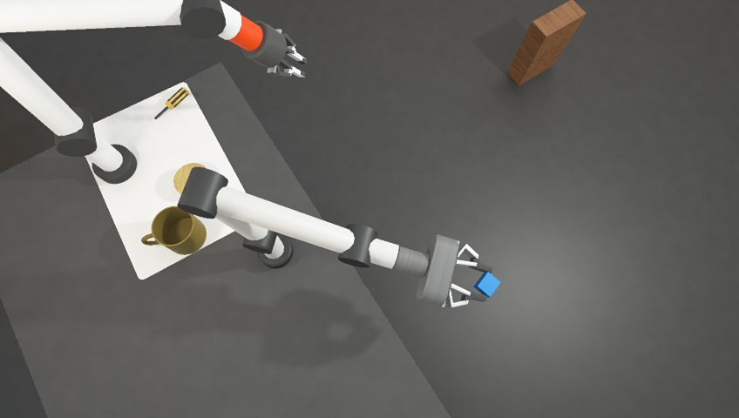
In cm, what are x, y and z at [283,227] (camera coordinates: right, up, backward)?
(-14.2, -3.1, -74.9)

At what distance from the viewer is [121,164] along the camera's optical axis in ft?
3.534

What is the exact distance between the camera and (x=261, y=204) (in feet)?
2.411

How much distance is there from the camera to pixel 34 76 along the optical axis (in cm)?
77.6

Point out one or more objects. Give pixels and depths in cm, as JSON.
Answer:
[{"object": "screwdriver", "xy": [174, 100], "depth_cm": 114.8}, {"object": "block", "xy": [487, 284], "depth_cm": 83.0}, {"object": "mug", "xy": [176, 231], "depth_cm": 105.8}]

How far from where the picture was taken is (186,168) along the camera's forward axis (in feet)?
3.529

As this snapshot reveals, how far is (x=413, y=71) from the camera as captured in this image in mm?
1970

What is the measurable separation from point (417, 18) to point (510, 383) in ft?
5.159

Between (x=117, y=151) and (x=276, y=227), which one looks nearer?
(x=276, y=227)

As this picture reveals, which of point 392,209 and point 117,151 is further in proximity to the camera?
point 392,209

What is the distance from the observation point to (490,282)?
2.727 feet

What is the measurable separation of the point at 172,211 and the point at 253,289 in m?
0.251

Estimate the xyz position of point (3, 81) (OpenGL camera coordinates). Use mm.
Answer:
(-594, 207, -735)

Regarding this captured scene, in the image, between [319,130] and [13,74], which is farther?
[319,130]

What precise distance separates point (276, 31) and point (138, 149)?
0.504m

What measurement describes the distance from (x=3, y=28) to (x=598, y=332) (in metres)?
1.805

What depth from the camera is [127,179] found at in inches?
43.21

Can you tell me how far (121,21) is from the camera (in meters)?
0.701
